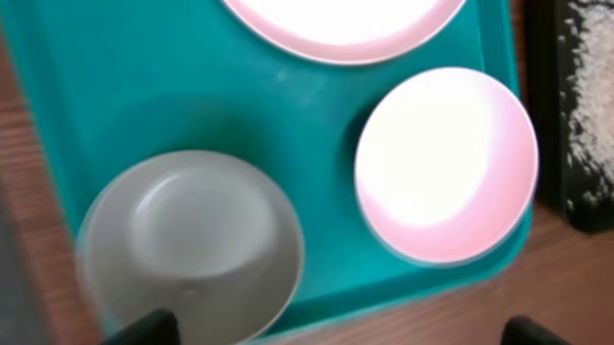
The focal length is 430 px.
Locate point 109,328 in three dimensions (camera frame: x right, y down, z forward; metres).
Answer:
(-0.124, 0.099, 0.279)

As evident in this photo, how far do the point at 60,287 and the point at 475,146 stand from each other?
0.962ft

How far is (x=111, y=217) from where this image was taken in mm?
256

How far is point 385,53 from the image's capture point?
0.891 feet

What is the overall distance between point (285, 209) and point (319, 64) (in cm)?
10.1

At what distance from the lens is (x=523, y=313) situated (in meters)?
0.33

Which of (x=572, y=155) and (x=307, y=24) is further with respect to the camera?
(x=572, y=155)

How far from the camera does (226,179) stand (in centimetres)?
27.5

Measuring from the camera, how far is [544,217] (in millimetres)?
323

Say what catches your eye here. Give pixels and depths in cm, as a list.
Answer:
- pale bowl [446, 165]: 29.2 cm
- steel bowl [192, 246]: 29.1 cm

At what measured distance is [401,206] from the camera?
0.29 meters

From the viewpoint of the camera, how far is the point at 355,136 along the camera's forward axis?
0.963ft

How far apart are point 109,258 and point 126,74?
111mm

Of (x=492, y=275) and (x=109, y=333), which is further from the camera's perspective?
(x=492, y=275)

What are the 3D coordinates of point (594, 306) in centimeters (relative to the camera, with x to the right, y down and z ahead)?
(24.2, 11.3, 33.9)

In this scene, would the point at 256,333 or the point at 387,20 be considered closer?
the point at 256,333

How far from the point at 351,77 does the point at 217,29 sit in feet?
0.29

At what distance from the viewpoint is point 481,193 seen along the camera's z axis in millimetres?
288
